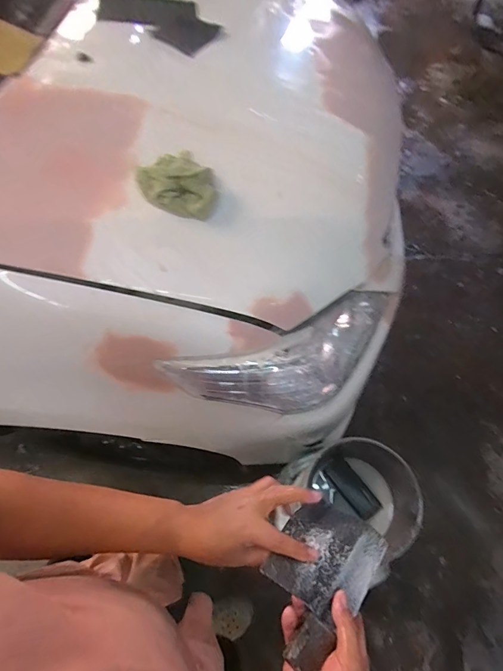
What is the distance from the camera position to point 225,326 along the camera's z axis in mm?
606

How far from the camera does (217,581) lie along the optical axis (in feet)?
3.529

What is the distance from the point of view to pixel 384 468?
86.7 cm

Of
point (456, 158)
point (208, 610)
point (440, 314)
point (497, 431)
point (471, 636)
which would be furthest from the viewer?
point (456, 158)

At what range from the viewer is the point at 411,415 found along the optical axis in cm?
157.9

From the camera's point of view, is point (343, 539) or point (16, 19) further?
point (16, 19)

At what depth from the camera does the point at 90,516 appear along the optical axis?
41.1cm

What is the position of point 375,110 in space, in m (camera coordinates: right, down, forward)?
(0.353, -0.640, 1.042)

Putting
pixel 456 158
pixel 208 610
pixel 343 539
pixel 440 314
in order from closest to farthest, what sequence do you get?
pixel 343 539 < pixel 208 610 < pixel 440 314 < pixel 456 158

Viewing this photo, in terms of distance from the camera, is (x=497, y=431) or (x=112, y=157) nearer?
(x=112, y=157)

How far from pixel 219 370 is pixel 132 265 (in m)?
0.220

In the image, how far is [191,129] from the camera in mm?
793

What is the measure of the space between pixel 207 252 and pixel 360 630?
1.763 feet

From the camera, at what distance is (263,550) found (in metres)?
0.412

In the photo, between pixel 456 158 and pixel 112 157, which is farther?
pixel 456 158

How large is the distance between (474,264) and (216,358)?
6.009 ft

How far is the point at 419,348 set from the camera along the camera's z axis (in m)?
1.702

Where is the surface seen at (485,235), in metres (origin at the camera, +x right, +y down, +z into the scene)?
(1.278, -0.549, 2.002)

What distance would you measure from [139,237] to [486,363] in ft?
5.457

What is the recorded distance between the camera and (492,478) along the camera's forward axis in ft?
4.661

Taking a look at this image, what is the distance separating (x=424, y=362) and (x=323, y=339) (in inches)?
46.93

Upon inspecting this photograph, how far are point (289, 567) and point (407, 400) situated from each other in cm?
135.3

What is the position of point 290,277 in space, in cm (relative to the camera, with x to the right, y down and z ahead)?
(7.3, -10.8, 68.3)
